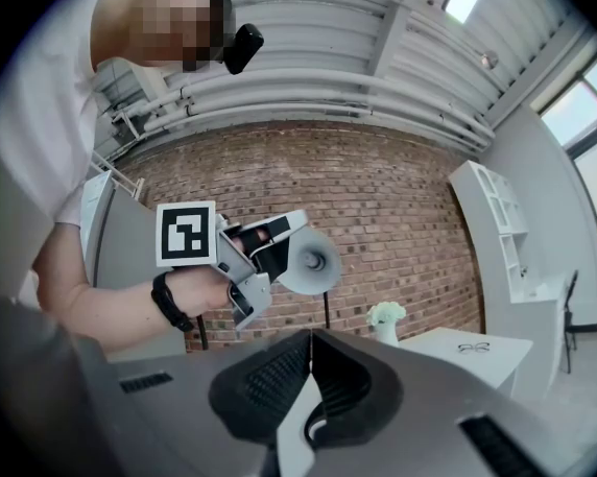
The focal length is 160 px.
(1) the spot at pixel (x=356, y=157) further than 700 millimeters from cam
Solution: yes
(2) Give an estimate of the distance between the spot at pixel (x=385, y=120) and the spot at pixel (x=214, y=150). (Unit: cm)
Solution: ~164.7 centimeters
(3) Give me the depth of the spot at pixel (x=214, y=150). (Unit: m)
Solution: 1.131 meters or so.
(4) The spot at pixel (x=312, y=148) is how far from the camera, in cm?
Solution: It's roughly 114.0 centimeters from the lens.
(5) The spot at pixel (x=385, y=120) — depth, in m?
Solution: About 1.280 meters from the camera.
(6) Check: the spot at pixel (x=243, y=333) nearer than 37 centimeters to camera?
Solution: no
